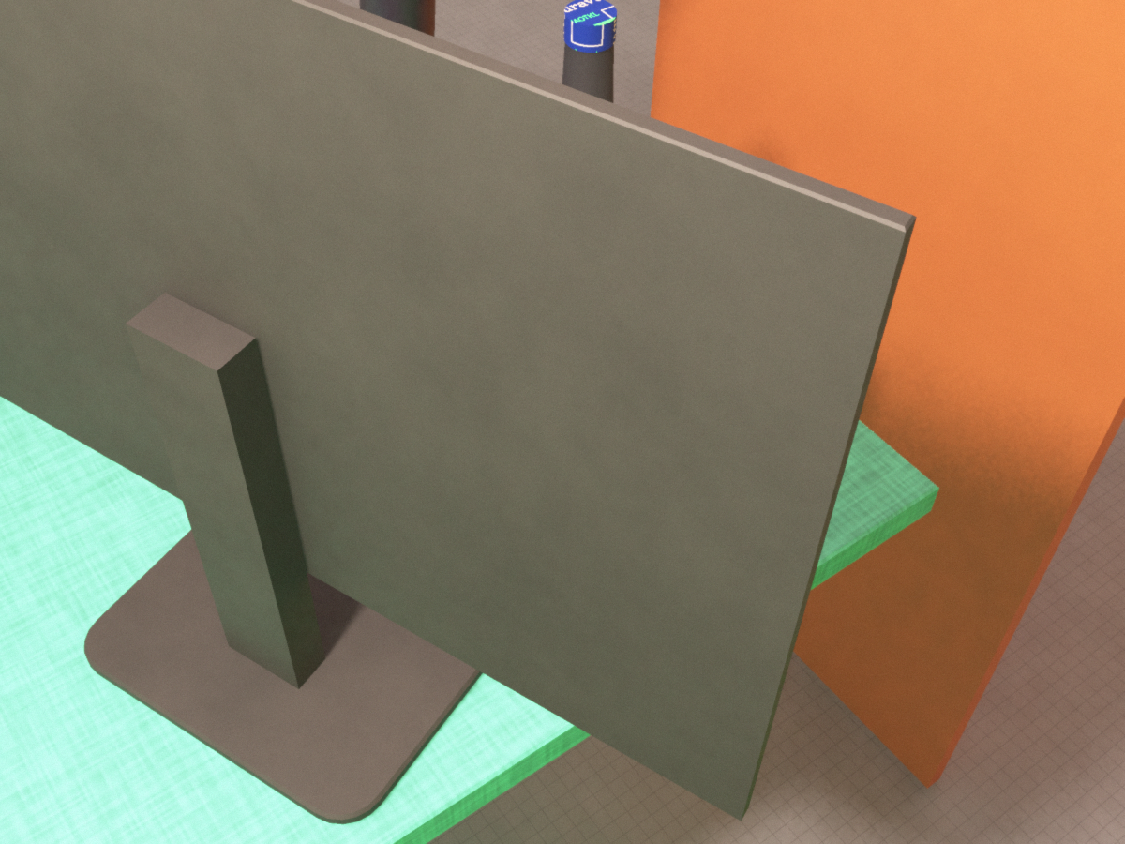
Query: For this image, determine the depth of the monitor @ <428, 384>.
Result: 20.7 inches
Query: Is pixel <818, 664> more in the foreground than pixel <602, 84>?
Result: Nope
Query: Tell me the distance between pixel <547, 842> and the monitor @ <428, 384>.
Result: 40.1 inches
Query: Tell me: pixel <742, 686> or pixel <547, 842>, which is nearer the camera?
Result: Pixel <742, 686>
Query: How far away from the viewer does pixel <935, 491> sit?
Result: 35.1 inches
Query: I'm checking: pixel <92, 659> further than 10 inches from the camera?
Result: Yep
